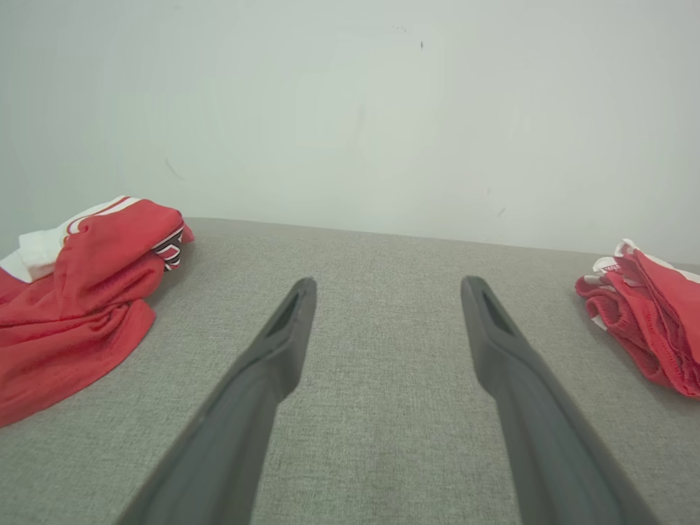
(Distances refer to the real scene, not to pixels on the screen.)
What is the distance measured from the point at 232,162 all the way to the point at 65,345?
1.508 ft

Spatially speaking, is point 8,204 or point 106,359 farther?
point 8,204

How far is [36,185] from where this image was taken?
2.270ft

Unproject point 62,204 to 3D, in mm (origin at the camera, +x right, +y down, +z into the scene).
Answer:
(-541, -109, 702)

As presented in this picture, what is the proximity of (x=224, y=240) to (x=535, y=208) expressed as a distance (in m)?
0.52

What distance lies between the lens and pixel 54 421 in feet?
0.71

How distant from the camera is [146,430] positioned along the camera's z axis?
0.701 feet

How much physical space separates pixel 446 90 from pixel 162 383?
21.55 inches

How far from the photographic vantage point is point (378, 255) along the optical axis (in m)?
0.41

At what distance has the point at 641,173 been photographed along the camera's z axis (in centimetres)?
56.7

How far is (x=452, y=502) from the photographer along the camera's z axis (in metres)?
0.18

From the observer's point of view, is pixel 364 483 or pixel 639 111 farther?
pixel 639 111

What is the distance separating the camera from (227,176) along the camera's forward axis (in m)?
0.65

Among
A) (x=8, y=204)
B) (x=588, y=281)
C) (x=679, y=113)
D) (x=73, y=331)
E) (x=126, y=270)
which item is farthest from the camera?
(x=8, y=204)

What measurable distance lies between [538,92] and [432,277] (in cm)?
39.6

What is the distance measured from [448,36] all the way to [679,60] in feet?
1.20

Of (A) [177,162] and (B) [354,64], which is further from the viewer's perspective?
(A) [177,162]

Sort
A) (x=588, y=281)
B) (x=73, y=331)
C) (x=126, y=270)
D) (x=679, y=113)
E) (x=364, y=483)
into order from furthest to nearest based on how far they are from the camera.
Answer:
(x=679, y=113) → (x=588, y=281) → (x=126, y=270) → (x=73, y=331) → (x=364, y=483)

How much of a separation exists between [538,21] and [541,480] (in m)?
0.64

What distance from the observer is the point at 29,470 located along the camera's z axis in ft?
0.63

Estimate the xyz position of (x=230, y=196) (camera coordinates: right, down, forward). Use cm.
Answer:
(-21.4, -11.9, 66.4)

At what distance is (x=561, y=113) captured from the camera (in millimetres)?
545

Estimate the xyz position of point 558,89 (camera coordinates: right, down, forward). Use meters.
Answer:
(0.331, -0.276, 0.531)
